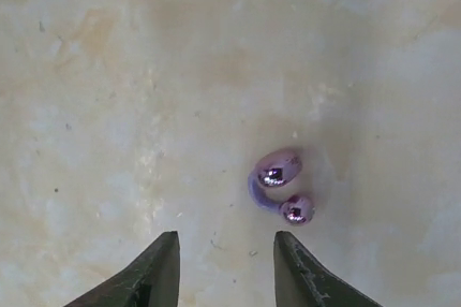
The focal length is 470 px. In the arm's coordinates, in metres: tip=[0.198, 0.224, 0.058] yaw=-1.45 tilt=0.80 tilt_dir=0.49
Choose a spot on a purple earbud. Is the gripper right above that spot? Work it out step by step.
Purple earbud: at (278, 167)
Where the gripper would land: (266, 213)
Offset right in the image ~ 0.007 m
Offset up in the image ~ 0.020 m
Image right, in the arm's axes = (cos(yaw), sin(yaw)) = (cos(-1.45), sin(-1.45)) = (0.121, -0.993)
Image up, in the arm's axes = (-sin(yaw), cos(yaw)) = (0.993, 0.121)
Move = offset right * image right + offset up * image up = 0.007 * (0.121, -0.993) + 0.020 * (0.993, 0.121) = (0.021, -0.005) m
Target = tip + move = (0.198, 0.224) + (0.021, -0.005) = (0.219, 0.219) m
Length of the move = sqrt(0.021**2 + (-0.005)**2) = 0.022 m
Lined up (within 0.02 m)? 0.022 >= 0.02, so no
